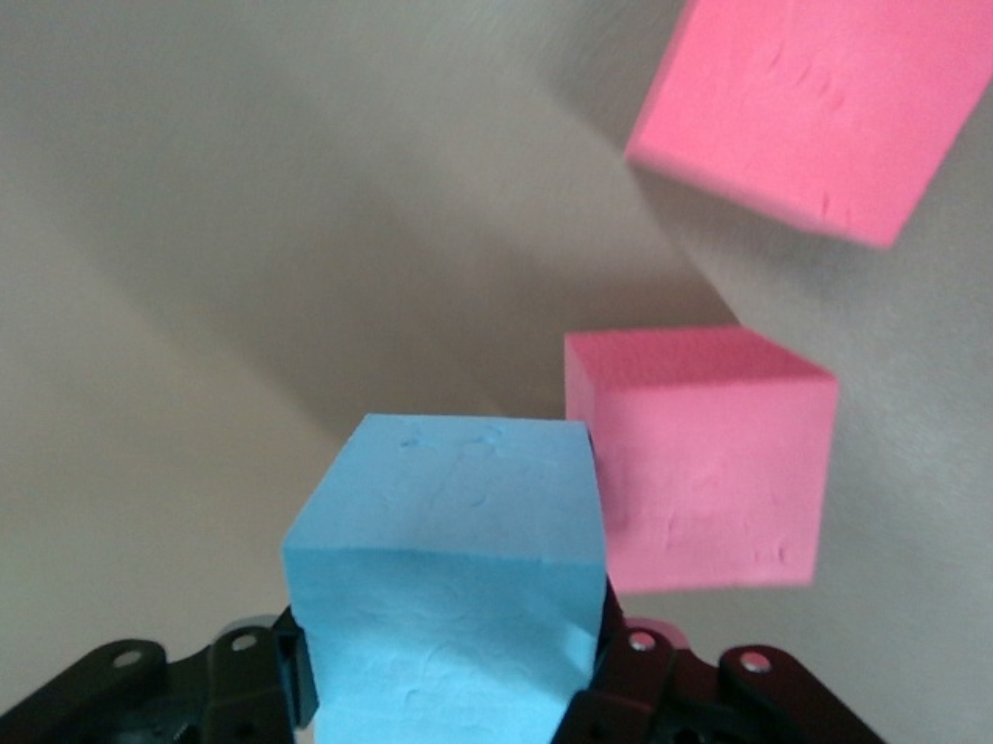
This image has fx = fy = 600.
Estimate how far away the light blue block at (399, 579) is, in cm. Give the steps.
Physical size ≈ 5.9 cm
Edges: (287, 579), (604, 579)
Size in the image = 604 - 287 = 317 px
Depth = focal length · physical size / size in the image = 600 · 5.9 / 317 = 11.2 cm
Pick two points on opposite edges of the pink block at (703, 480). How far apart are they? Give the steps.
Physical size ≈ 8.0 cm
Edges: (699, 329), (707, 586)
Size in the image = √((707 - 699)² + (586 - 329)²) = 257 px
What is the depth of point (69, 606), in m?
0.285
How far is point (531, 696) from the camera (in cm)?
11.8
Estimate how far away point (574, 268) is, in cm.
20.2
